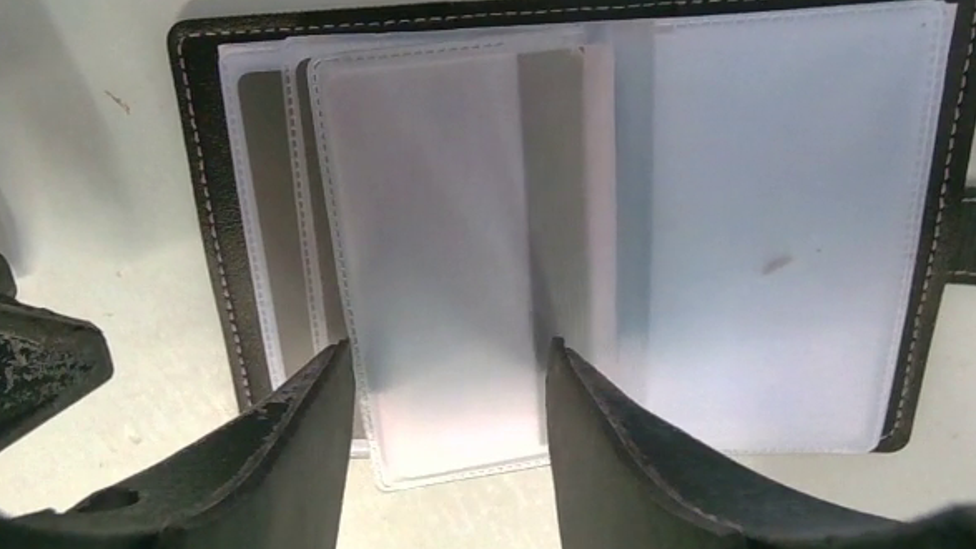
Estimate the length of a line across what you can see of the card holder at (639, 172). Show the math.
Actual span ≈ 16.0 cm
Edge pixels: (209, 260), (944, 210)
Span in pixels = √((944 − 209)² + (260 − 210)²) = 737 px
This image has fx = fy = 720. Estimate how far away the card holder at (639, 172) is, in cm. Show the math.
Distance from the camera = focal length × actual span ÷ span in pixels = 720 × 16.0 ÷ 737 = 15.6 cm
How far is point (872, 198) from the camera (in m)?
0.149
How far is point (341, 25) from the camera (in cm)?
14.5
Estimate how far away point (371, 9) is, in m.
0.144
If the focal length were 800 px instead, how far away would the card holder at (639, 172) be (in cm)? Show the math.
Distance from the camera = focal length × actual span ÷ span in pixels = 800 × 16.0 ÷ 737 = 17.4 cm
